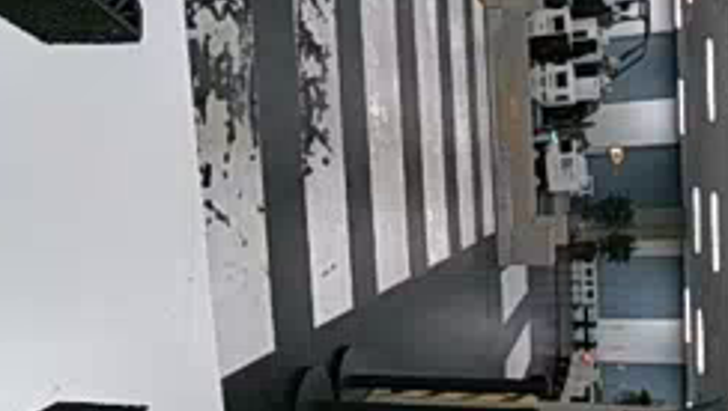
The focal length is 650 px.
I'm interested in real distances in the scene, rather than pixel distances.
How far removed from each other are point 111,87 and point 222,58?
62.74 inches

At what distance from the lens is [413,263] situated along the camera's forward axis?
12.949 ft

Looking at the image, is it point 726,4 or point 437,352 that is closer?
point 437,352

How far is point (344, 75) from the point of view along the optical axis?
3.066 m

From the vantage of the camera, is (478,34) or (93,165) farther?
(478,34)

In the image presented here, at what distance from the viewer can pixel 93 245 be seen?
565 mm

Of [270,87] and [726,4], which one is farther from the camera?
[726,4]

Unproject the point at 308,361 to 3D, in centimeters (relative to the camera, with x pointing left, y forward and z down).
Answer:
(22.0, 260.3, 63.1)

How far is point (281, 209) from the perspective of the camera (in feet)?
8.030

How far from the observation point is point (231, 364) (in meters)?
2.092

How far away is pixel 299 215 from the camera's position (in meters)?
2.585

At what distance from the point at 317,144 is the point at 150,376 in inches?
86.38

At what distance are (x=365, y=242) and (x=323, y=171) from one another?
56.0 cm

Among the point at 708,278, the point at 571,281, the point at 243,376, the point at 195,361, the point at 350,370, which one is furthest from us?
the point at 571,281

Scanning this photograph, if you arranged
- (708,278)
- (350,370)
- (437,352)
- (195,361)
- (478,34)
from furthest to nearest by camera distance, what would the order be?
(708,278)
(478,34)
(437,352)
(350,370)
(195,361)

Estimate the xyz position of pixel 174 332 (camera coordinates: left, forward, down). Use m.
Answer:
(0.190, 0.657, 0.128)

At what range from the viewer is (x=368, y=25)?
11.205 feet

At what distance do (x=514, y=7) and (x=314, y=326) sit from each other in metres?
5.046

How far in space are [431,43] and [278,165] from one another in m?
2.474

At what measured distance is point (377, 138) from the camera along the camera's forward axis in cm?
343.7

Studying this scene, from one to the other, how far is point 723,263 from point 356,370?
825.8 centimetres

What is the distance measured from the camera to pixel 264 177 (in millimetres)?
2333

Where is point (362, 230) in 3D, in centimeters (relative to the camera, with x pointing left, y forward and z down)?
(0.5, 319.6, 12.6)
